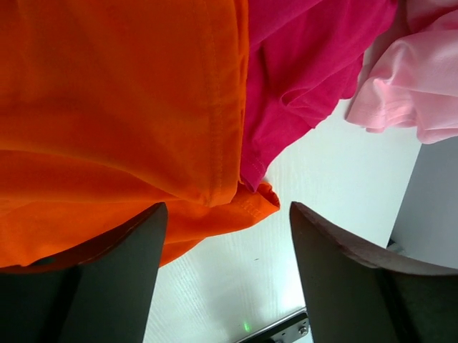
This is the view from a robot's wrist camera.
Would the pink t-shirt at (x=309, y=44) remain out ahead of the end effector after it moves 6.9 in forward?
No
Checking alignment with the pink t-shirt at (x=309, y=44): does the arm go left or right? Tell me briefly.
Confirmed: right.
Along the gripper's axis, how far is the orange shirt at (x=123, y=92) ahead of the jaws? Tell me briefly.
2.0 in in the pointing direction.
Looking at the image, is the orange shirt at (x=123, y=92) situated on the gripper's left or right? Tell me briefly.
That's left.
